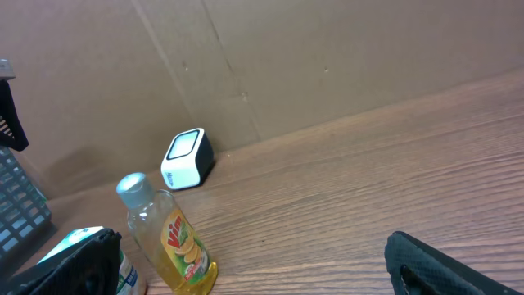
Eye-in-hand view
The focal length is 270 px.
the bottle near (164, 234) lateral side - left
